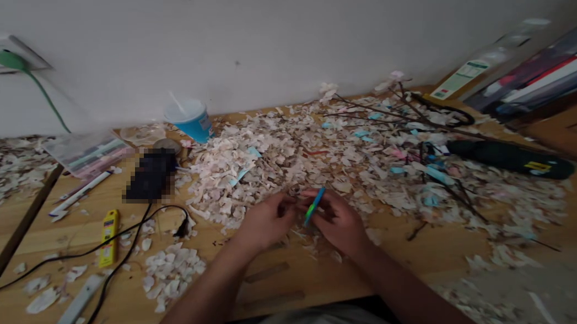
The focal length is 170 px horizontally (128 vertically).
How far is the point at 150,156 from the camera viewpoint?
1.264 feet

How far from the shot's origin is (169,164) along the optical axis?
395mm

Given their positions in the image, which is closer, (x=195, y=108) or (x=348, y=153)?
(x=195, y=108)

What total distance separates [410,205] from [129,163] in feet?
2.125

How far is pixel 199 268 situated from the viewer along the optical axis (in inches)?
12.32

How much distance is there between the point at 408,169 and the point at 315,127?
0.766 feet

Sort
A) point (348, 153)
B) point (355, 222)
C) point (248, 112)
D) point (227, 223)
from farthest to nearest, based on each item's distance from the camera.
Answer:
point (248, 112)
point (348, 153)
point (227, 223)
point (355, 222)

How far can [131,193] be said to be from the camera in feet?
1.094

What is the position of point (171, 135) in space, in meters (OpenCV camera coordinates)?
(-0.344, -0.102, 0.454)

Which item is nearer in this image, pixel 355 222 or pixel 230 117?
pixel 355 222

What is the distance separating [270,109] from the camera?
55.1 cm

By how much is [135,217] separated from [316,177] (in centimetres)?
41.6

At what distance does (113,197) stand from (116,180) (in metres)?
0.058

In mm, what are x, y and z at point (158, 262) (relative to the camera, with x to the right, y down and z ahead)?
(-236, 245, 303)

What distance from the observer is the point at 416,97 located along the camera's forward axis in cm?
61.0

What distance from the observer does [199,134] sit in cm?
39.1

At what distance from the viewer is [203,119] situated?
1.152 feet

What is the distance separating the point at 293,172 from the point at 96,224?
0.454 metres

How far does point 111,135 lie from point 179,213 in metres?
0.364

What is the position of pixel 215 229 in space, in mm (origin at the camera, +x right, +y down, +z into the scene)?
(-148, 181, 350)

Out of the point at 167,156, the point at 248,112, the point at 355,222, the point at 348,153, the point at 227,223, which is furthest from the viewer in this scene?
the point at 248,112

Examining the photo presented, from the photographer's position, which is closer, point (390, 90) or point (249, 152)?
point (249, 152)

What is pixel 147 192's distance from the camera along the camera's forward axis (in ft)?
1.113
